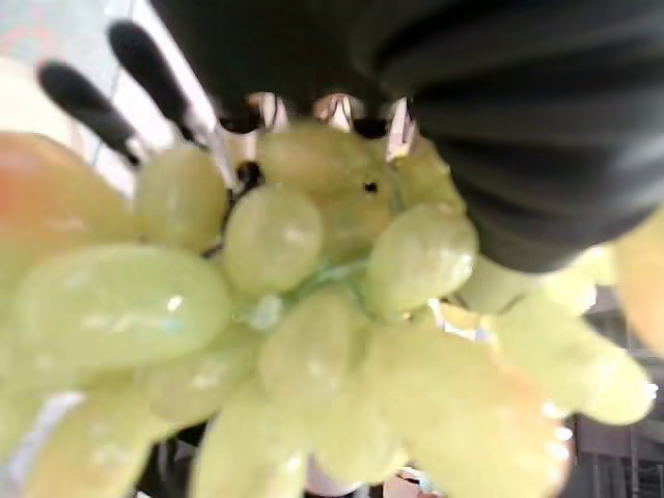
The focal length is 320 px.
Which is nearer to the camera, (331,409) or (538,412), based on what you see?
(538,412)

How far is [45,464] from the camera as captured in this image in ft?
0.26

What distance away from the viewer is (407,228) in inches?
2.99

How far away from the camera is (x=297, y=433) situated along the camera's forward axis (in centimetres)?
9.3

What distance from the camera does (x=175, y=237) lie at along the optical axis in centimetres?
9.2

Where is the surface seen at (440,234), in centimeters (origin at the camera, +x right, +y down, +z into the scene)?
(2.3, -0.8, 7.3)

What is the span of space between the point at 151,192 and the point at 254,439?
7.2 centimetres

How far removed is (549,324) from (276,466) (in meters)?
0.08

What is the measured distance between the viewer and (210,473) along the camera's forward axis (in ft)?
0.28

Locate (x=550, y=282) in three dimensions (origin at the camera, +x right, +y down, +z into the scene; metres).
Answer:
(0.055, 0.004, 0.086)

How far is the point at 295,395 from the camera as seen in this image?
8.5 cm

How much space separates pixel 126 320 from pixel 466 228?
0.08 m

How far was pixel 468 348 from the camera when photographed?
8.2cm

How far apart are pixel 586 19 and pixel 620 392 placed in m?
0.08

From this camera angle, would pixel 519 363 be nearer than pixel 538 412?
No

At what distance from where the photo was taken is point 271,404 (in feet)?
0.29

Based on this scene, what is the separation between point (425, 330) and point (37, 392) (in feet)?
0.31

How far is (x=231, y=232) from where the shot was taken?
81mm

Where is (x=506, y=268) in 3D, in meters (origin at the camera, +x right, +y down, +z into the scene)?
(0.041, 0.000, 0.080)

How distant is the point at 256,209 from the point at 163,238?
0.117 ft
